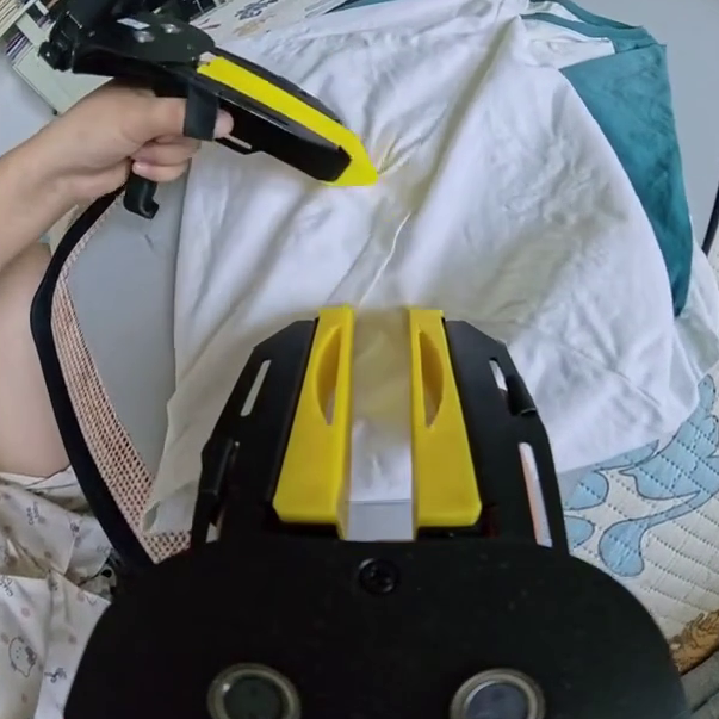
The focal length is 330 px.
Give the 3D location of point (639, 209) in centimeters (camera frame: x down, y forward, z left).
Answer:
(-8.2, 13.8, -15.9)

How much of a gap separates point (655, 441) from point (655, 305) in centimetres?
7.1

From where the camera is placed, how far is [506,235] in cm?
16.0

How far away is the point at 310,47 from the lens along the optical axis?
0.797ft

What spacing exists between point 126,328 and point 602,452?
0.296m

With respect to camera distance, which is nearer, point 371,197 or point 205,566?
point 205,566

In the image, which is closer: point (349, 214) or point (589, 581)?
point (589, 581)

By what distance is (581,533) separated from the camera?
133 mm

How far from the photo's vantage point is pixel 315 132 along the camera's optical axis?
14.1 cm

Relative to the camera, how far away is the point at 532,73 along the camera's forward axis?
0.563 ft

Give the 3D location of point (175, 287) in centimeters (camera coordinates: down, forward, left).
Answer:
(-4.3, 19.6, 11.8)

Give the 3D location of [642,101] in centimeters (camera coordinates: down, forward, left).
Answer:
(-19.5, 15.2, -21.9)

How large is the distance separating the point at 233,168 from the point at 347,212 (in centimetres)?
9.8

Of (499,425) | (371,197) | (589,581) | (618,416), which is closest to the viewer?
(589,581)

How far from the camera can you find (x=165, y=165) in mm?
156

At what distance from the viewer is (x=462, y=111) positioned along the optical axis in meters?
0.179

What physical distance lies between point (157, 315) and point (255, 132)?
13.1cm

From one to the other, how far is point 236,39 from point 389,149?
33.4cm

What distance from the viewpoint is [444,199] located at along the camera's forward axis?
0.166 m

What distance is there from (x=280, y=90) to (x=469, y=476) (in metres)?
0.183

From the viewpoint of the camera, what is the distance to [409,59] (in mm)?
203

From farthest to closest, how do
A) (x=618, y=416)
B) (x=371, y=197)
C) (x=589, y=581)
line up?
(x=371, y=197) → (x=618, y=416) → (x=589, y=581)
